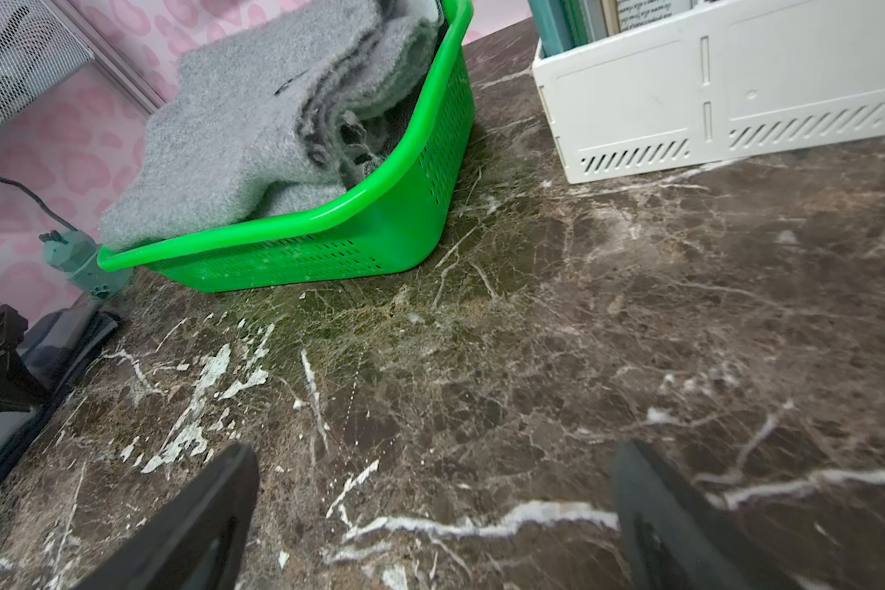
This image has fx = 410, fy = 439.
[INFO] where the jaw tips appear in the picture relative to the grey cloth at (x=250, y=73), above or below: Below
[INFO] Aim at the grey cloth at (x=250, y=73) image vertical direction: Up
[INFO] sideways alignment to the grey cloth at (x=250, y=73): Left: 0.173 m
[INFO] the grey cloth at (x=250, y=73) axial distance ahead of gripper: 0.343 m
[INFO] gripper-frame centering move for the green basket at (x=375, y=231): Left: 0.037 m and down: 0.026 m
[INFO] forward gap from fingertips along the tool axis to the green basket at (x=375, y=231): 0.173 m
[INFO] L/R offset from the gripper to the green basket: Left: 0.037 m
